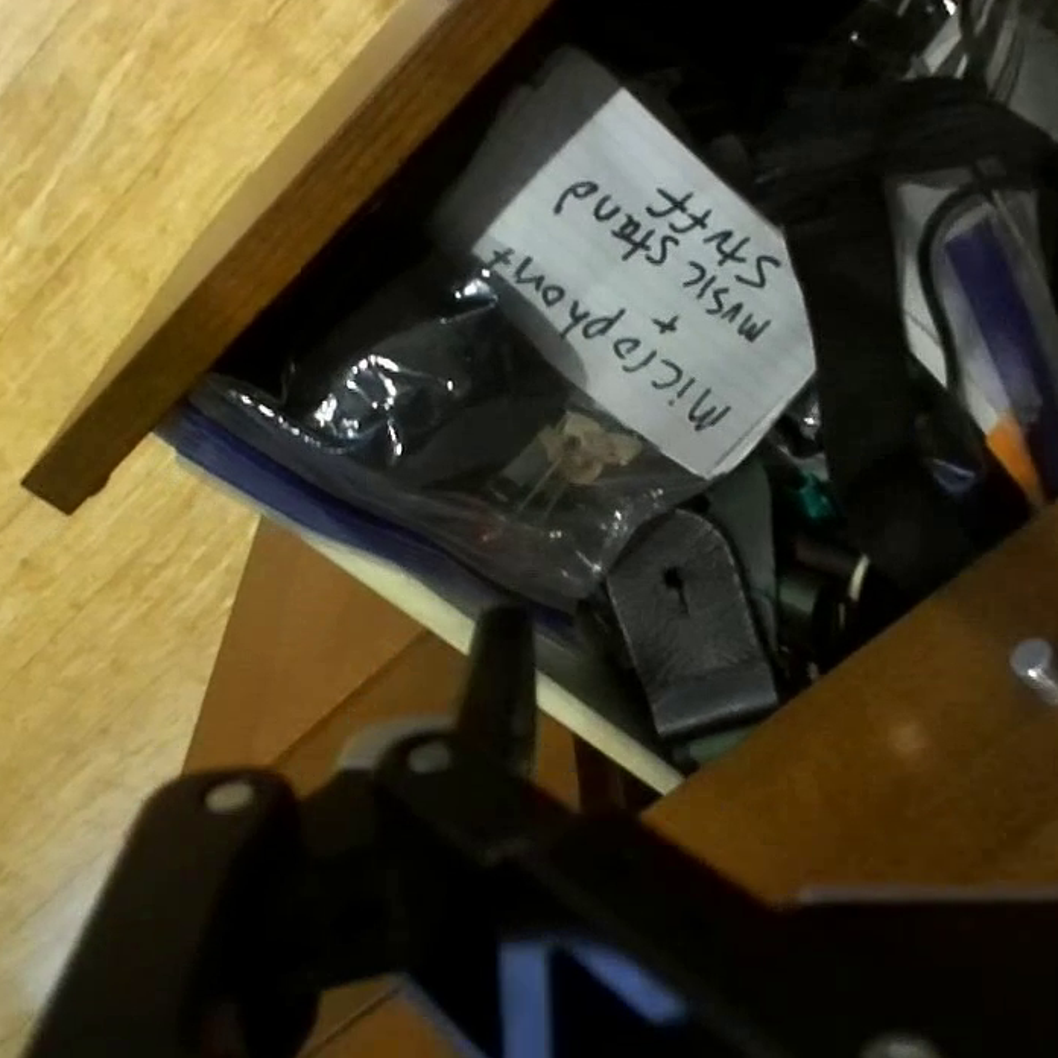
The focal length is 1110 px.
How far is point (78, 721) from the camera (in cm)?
152.8
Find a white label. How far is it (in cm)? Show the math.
Location: (634, 256)
Endpoints: (490, 134), (783, 408)
Size in pixels = √((783 − 490)² + (408 − 134)²) = 401 px
Real size ≈ 13.2 cm
Distance = focal length × real size ÷ size in pixels = 1110 × 13.2 ÷ 401 = 36.5 cm
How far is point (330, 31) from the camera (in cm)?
112.0
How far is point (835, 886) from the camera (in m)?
0.323
